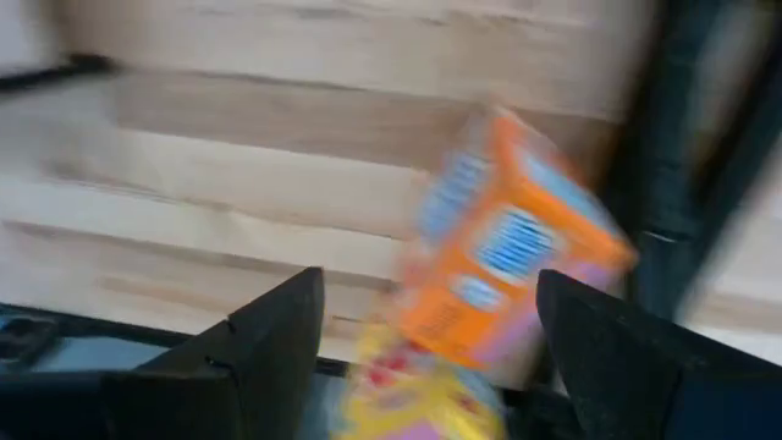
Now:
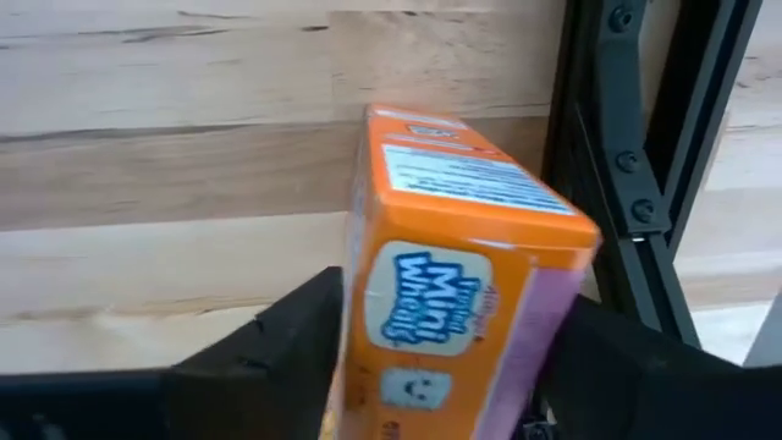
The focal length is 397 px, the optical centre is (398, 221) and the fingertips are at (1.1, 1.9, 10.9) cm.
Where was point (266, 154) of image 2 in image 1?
[375, 114]
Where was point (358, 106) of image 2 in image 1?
[458, 90]
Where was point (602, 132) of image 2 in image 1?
[655, 142]
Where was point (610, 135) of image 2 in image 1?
[663, 146]
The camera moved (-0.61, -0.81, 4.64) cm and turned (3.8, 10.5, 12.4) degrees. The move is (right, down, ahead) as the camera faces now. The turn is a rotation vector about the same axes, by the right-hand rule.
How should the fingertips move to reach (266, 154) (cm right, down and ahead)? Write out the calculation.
Same point in image 1: (375, 114)
Lens distortion: small
Without the rotation = (375, 114) rotated by (-3.8, -10.5, -12.4) degrees = (282, 154)
Disparity in x = 282 − 266 = 16 px
Pixels from centre = 282 − 398 = -116 px
Depth = (focal length × move right − pixels from centre × move ahead) ÷ disparity = (397 × (-0.61) − (-116) × 4.64) ÷ 16 = (-242.17 − (-538.24)) ÷ 16 = 296.07 ÷ 16 = 18.5 cm
Right of the camera = (x − centre x) × depth ÷ focal length = (266 − 398) × 18.5 ÷ 397 = -6.2 cm
Down from the camera = (y − centre y) × depth ÷ focal length = (154 − 221) × 18.5 ÷ 397 = -3.1 cm
From the fingertips = (right, down, depth) − fingertips = (-6.2, -3.1, 18.5) − (1.1, 1.9, 10.9) = (-7.3, -5.0, 7.6) cm
Would closing now pinch that exact spot? no
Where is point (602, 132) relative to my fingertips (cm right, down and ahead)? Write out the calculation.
Same point in image 1: (655, 142)
Lens distortion: small
Without the rotation = (655, 142) rotated by (-3.8, -10.5, -12.4) degrees = (542, 134)
Disparity in x = 542 − 602 = -60 px
Pixels from centre = 542 − 398 = 144 px
Depth = (focal length × move right − pixels from centre × move ahead) ÷ disparity = (397 × (-0.61) − 144 × 4.64) ÷ (-60) = (-242.17 − 668.16) ÷ (-60) = -910.33 ÷ (-60) = 15.2 cm
Right of the camera = (x − centre x) × depth ÷ focal length = (602 − 398) × 15.2 ÷ 397 = 7.8 cm
Down from the camera = (y − centre y) × depth ÷ focal length = (132 − 221) × 15.2 ÷ 397 = -3.4 cm
From the fingertips = (right, down, depth) − fingertips = (7.8, -3.4, 15.2) − (1.1, 1.9, 10.9) = (6.7, -5.3, 4.3) cm
Would closing now pinch that exact spot? no
